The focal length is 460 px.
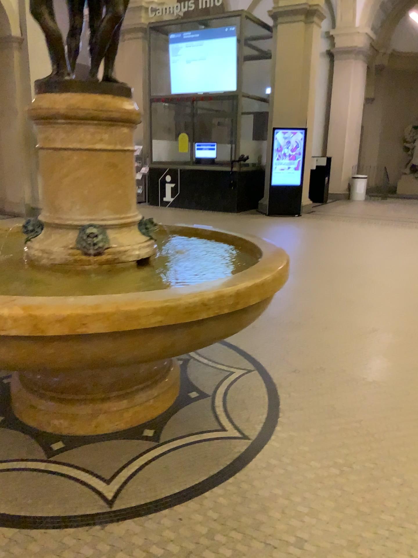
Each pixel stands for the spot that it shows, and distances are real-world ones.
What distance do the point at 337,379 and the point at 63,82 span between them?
210 centimetres

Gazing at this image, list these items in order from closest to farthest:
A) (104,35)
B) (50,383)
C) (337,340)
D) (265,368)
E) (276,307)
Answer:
(104,35)
(50,383)
(265,368)
(337,340)
(276,307)

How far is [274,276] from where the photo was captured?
1.82m

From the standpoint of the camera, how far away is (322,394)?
2.49 meters

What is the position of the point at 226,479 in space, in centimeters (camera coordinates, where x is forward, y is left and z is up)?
(182, -7, -81)

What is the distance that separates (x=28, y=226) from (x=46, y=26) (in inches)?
46.7

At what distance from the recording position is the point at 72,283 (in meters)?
2.04

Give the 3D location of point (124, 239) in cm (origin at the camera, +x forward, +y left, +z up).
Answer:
(213, 39, 15)

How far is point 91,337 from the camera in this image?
4.84 feet

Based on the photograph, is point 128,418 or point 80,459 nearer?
point 80,459

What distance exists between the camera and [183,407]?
2.34 metres

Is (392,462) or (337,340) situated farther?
(337,340)

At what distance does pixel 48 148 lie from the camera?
206 centimetres

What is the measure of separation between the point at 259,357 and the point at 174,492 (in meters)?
1.31

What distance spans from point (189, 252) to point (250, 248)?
1.16 ft

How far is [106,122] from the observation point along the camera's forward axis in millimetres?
2004

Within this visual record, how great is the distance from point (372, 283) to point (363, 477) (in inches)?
117

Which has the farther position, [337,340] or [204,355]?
[337,340]

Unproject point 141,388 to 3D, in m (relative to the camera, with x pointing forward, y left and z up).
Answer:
(2.24, 0.32, -0.56)

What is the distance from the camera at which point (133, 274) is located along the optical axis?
2.16 meters

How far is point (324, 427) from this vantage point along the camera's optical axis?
86.4 inches

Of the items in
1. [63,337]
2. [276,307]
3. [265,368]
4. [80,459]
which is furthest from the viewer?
[276,307]

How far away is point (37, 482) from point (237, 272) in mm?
1118
